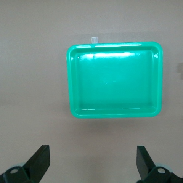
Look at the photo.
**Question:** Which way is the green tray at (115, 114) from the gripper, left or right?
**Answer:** Right

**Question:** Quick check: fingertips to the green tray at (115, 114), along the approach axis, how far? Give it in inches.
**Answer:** 14.8 in

